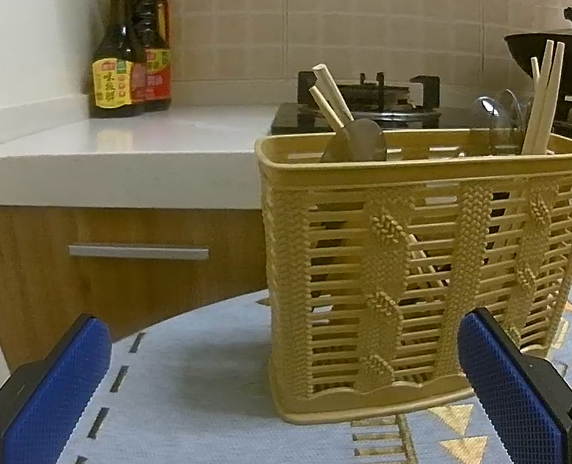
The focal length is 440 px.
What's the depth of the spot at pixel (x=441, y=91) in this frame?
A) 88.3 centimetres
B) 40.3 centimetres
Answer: A
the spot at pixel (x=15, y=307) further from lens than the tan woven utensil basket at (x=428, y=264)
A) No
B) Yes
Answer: B
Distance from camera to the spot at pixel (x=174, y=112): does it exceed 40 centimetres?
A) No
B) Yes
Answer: B
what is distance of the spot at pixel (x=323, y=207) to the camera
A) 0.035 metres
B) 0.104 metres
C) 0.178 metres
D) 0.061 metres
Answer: C
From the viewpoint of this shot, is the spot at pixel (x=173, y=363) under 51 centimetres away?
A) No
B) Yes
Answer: B
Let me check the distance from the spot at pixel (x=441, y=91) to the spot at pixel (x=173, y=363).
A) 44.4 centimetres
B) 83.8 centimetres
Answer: B
